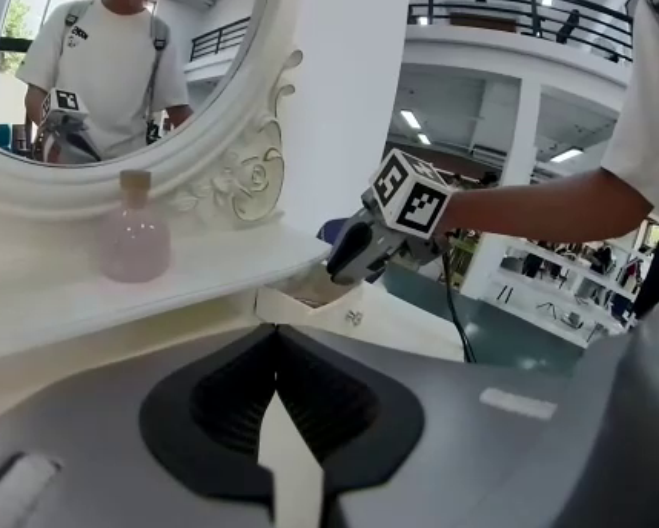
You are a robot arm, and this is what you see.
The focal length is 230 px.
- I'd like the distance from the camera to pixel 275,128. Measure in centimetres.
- 33.2cm
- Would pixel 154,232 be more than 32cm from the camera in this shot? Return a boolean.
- False
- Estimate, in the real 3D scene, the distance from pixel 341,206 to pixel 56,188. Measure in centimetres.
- 76.3cm
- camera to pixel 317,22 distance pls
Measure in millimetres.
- 296mm
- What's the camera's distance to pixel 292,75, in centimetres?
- 30.5cm
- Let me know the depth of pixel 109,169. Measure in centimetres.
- 15.9cm
